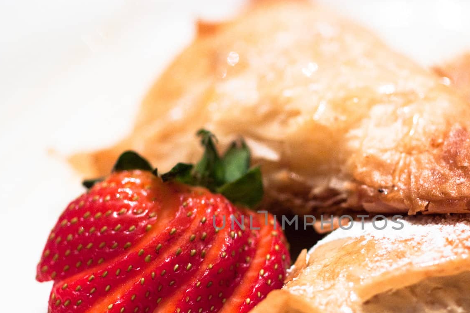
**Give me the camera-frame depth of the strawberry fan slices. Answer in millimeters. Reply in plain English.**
Along the camera's viewing axis, the strawberry fan slices are 134 millimetres out.

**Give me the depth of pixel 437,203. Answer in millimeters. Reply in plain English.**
Along the camera's viewing axis, pixel 437,203 is 138 millimetres out.

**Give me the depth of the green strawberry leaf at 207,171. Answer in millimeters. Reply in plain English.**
Along the camera's viewing axis, the green strawberry leaf at 207,171 is 152 millimetres out.

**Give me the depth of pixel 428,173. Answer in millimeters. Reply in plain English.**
Along the camera's viewing axis, pixel 428,173 is 142 millimetres out.

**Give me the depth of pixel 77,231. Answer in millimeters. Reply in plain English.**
Along the camera's viewing axis, pixel 77,231 is 138 millimetres out.

